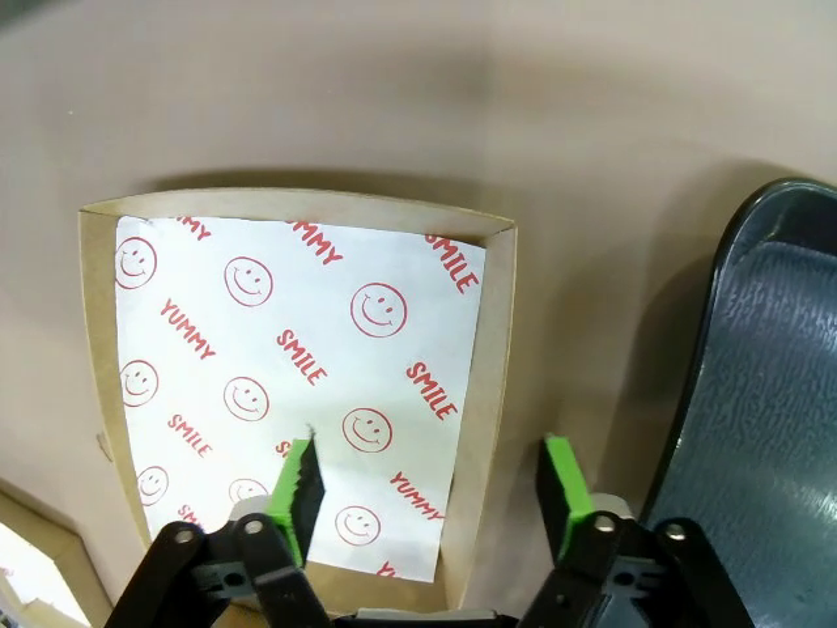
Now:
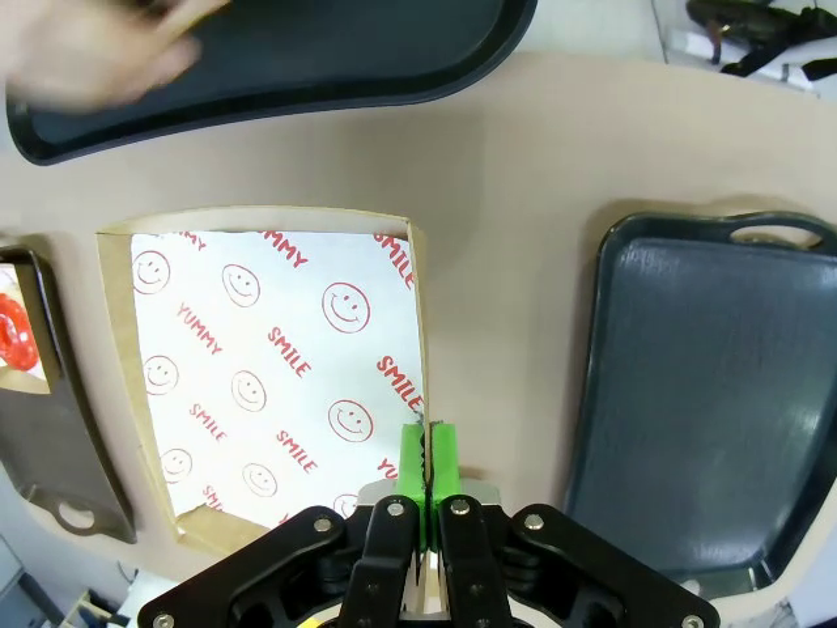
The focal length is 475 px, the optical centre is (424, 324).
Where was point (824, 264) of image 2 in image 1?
out of view
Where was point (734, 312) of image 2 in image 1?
out of view
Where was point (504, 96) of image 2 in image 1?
out of view
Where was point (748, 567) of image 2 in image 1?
out of view
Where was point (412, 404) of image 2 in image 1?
moved
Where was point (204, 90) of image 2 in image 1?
out of view
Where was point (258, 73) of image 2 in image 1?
out of view
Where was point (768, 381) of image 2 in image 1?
out of view
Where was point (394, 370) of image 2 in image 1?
moved
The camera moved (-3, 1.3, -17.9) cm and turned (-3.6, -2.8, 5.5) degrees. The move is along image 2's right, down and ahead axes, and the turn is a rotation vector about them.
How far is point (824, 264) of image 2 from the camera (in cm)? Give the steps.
Match in image 1: out of view, so can't triangulate
Depth by eye ≈ 27.3 cm
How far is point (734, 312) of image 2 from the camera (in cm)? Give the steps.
Match in image 1: out of view, so can't triangulate
Depth by eye ≈ 29.8 cm
